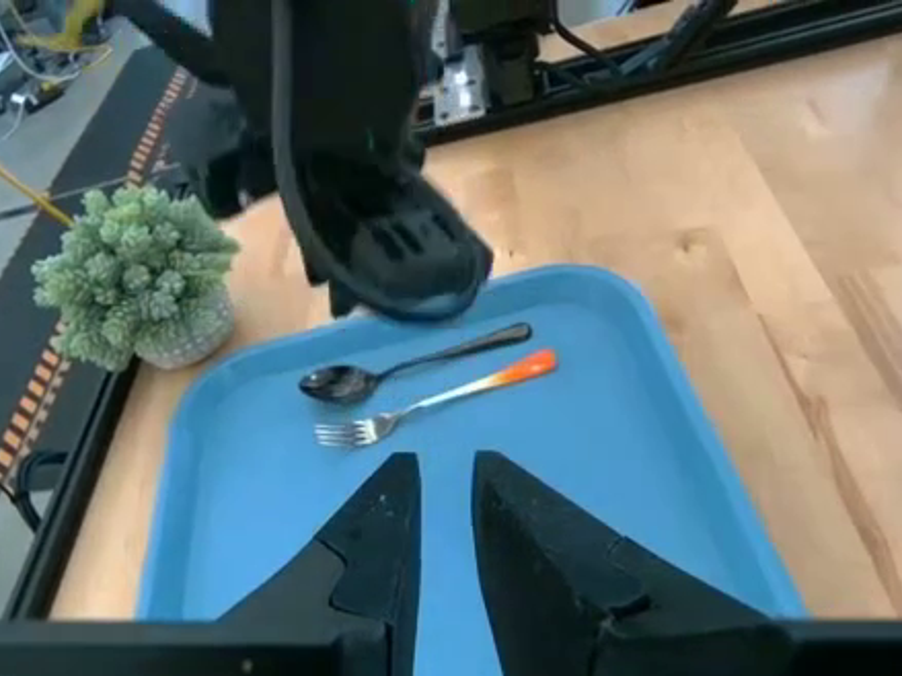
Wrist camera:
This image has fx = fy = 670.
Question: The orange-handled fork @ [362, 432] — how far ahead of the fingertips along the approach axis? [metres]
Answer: 0.32 metres

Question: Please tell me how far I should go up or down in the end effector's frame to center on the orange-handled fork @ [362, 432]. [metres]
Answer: down by 0.14 metres

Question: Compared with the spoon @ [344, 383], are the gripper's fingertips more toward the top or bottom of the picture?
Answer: bottom

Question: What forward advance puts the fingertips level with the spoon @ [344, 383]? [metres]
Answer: 0.35 metres

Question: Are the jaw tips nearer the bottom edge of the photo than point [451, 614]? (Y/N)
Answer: N

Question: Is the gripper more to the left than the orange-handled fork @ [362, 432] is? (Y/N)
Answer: N

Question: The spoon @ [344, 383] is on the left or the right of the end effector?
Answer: left

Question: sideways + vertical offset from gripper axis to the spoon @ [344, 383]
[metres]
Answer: left by 0.04 metres, then down by 0.11 metres

